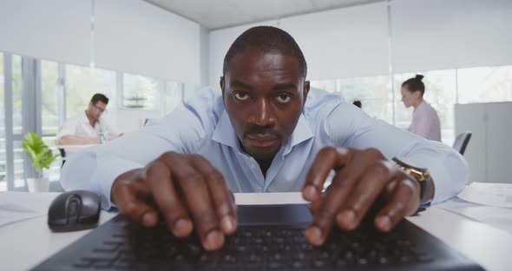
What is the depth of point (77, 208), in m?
0.60
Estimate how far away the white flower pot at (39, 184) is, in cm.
397.1
